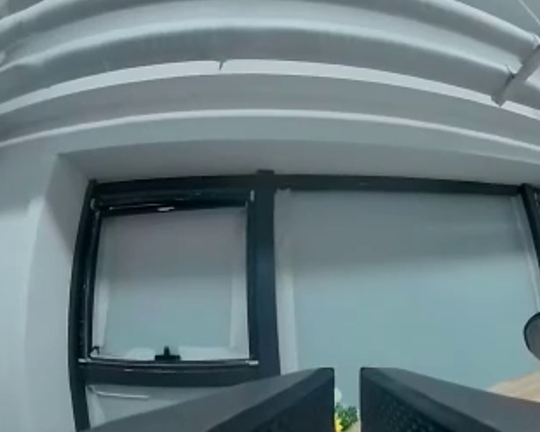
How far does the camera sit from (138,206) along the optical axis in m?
1.253

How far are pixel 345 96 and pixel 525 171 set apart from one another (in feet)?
3.857

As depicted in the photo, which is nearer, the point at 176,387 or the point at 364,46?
the point at 364,46

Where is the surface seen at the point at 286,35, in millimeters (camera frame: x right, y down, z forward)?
(24, -595, 799)

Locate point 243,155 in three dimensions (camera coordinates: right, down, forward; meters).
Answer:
(-0.117, -0.252, 1.133)

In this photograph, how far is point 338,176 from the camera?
1.280 meters

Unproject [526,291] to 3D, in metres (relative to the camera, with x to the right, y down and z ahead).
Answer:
(1.471, 0.436, 1.010)

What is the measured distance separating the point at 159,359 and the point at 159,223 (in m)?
0.600

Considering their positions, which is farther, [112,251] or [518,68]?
[112,251]

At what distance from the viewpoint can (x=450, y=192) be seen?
124.1 centimetres

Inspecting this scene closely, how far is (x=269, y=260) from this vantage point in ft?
3.672

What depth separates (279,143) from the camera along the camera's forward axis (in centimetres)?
105.1

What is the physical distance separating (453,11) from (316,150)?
2.397 feet

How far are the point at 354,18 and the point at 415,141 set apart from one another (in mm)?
577

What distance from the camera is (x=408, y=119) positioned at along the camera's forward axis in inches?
41.82

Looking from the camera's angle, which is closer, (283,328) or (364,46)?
(364,46)

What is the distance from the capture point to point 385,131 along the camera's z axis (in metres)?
1.040

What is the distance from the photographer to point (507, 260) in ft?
3.582

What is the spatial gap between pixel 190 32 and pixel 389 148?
34.27 inches

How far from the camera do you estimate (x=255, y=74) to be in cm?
97.3

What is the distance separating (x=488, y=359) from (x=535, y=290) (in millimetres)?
584
